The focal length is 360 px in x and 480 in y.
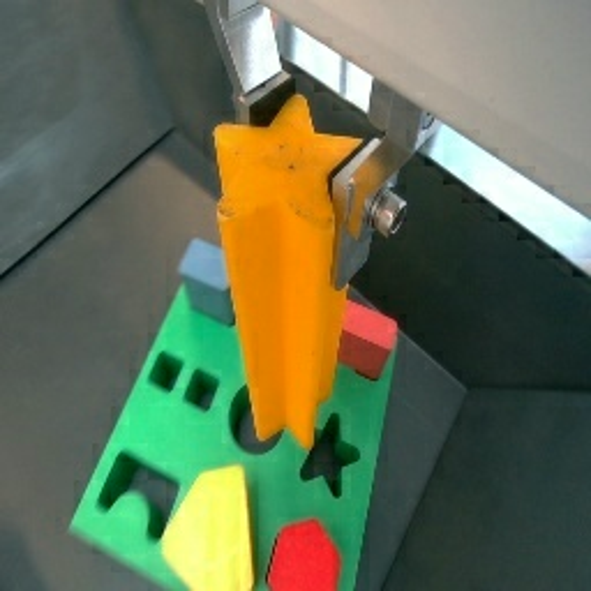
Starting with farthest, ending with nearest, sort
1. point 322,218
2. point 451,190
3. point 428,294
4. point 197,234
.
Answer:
point 197,234
point 428,294
point 451,190
point 322,218

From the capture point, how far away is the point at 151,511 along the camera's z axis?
12.05 inches

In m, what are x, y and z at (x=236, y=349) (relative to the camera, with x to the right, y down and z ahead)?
(-0.052, 0.041, 0.360)

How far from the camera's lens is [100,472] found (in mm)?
310

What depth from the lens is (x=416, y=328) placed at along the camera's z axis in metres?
0.42

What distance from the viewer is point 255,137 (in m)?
0.14

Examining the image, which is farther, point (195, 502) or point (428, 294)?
point (428, 294)

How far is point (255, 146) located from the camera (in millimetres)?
135

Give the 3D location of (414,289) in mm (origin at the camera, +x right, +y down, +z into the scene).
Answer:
(138, -5, 396)

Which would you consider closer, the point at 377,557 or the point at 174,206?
the point at 377,557

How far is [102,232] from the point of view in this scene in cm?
47.3

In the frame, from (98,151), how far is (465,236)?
1.539 ft

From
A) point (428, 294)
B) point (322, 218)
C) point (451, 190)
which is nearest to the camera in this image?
point (322, 218)

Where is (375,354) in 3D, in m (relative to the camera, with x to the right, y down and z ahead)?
(0.077, 0.039, 0.321)

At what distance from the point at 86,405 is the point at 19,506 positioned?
8.6 cm

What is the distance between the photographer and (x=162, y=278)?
447 millimetres

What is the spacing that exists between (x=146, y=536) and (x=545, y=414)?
359mm

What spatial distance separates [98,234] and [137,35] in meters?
0.23

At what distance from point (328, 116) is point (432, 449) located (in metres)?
0.28

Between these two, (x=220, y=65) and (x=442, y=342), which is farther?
(x=220, y=65)

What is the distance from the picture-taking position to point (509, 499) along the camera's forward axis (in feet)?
0.99

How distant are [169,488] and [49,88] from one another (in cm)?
40.8

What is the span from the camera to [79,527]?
293 millimetres
